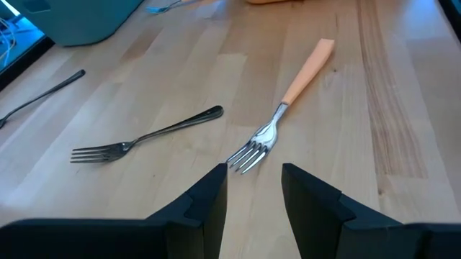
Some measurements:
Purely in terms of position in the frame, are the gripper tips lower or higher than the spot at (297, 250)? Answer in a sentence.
The gripper tips are higher in the frame.
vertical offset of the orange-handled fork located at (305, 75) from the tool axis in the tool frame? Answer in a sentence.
The gripper should go 2.7 cm up.
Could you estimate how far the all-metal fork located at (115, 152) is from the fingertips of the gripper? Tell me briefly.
Looks like 21.1 cm.
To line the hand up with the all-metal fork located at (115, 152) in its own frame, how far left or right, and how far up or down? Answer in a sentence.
Move the gripper 14.4 cm left and 5.7 cm down.
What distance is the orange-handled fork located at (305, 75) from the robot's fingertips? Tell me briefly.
18.4 cm away.
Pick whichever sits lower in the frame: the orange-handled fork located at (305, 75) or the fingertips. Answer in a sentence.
The fingertips are lower in the frame.
